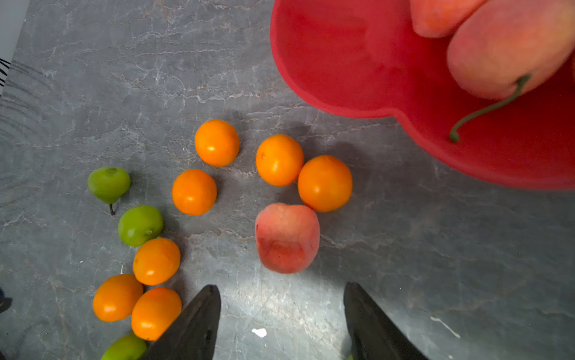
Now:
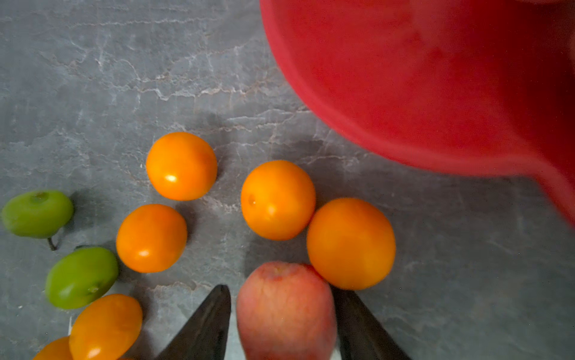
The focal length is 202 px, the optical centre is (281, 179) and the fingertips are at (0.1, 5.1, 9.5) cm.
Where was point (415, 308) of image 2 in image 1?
[373, 234]
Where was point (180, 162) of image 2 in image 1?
[218, 137]
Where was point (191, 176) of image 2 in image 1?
[223, 148]
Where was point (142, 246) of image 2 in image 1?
[189, 194]
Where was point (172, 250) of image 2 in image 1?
[208, 198]
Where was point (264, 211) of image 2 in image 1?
[270, 162]
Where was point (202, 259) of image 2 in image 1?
[226, 212]
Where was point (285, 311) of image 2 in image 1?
[288, 218]
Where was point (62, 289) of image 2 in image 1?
[129, 229]
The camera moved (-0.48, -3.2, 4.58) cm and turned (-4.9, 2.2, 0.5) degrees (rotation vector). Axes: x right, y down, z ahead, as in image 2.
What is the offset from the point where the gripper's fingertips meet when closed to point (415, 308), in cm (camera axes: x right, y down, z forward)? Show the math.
Same point in image 1: (373, 234)
Lens distortion: small
Corrected for the turn = (373, 234) rotated by (4.9, -2.2, -0.5) degrees = (363, 214)
Disparity in y = 214 - 308 = -94 px
Pixels from centre = 214 - 179 = 35 px
Depth = (focal length * move down - pixels from centre * move ahead) / disparity = (202 * (-3.2) - 35 * 4.58) / (-94) = (-646.4 - 160.3) / (-94) = -806.7 / (-94) = 8.6 cm
Right of the camera: about 5.7 cm
Down from the camera: about 5.1 cm
From the fingertips = (right, down, depth) - fingertips = (5.7, 5.1, 8.6) - (0.1, 5.1, 9.5) = (5.6, 0.0, -0.9) cm
Between the fingers? no
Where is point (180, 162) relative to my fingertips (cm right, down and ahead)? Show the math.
Same point in image 1: (218, 137)
Lens distortion: small
Corrected for the turn = (218, 137) rotated by (4.9, -2.2, -0.5) degrees = (207, 119)
Disparity in y = 119 - 162 = -43 px
Pixels from centre = 119 - 179 = -60 px
Depth = (focal length * move down - pixels from centre * move ahead) / disparity = (202 * (-3.2) - (-60) * 4.58) / (-43) = (-646.4 - (-274.8)) / (-43) = -371.6 / (-43) = 8.6 cm
Right of the camera = (x - centre x) * depth / focal length = (180 - 281) * 8.6 / 202 = -4.3 cm
Down from the camera = (y - centre y) * depth / focal length = (162 - 179) * 8.6 / 202 = -0.7 cm
From the fingertips = (right, down, depth) - fingertips = (-4.3, -0.7, 8.6) - (0.1, 5.1, 9.5) = (-4.4, -5.8, -0.9) cm
Between the fingers? no
